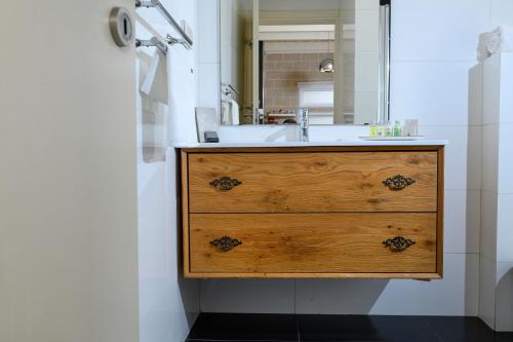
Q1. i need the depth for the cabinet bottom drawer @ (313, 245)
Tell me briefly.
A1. The camera sees the cabinet bottom drawer @ (313, 245) at a depth of 223 cm.

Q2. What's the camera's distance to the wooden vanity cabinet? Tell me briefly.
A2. Relative to the camera, the wooden vanity cabinet sits at a depth of 223 cm.

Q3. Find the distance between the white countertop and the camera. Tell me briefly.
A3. The range from the camera to the white countertop is 221 cm.

